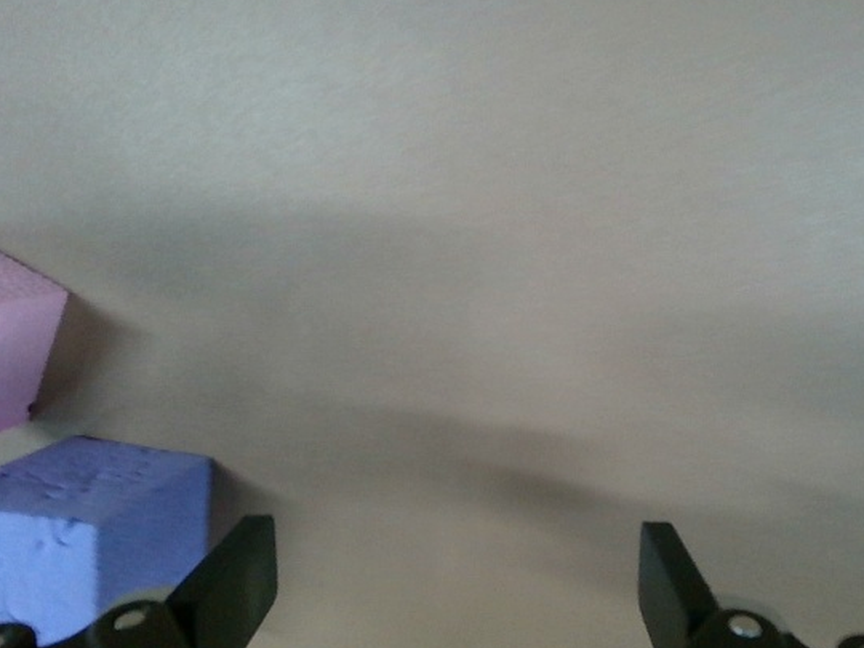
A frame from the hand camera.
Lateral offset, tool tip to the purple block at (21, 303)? Left by 0.167 m.
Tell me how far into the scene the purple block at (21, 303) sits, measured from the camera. Approximately 0.228 m.
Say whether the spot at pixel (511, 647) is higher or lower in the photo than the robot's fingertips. Lower.
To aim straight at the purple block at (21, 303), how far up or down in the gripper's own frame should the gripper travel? Up by 0.062 m.
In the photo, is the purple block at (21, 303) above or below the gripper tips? Above.
